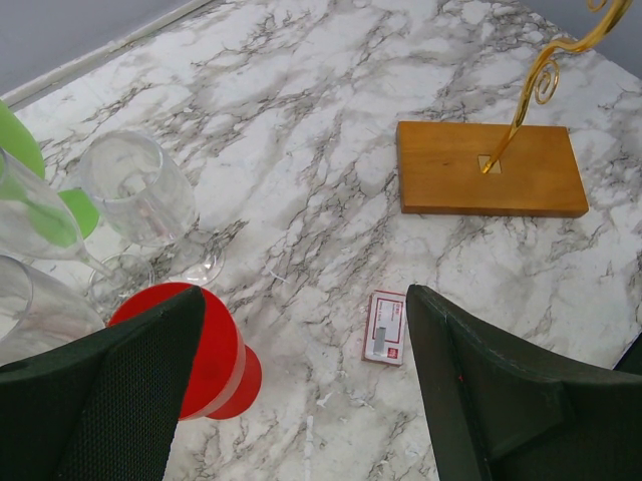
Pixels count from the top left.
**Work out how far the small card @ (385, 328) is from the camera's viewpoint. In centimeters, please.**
38.9 centimeters.

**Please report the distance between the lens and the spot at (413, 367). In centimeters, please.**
39.0 centimeters.

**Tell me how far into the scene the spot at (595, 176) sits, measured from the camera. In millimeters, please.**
483 millimeters.

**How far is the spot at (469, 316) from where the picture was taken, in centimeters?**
10.9 centimeters.

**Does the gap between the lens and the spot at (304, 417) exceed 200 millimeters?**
Yes.

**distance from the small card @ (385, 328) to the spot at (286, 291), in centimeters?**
11.0 centimeters.

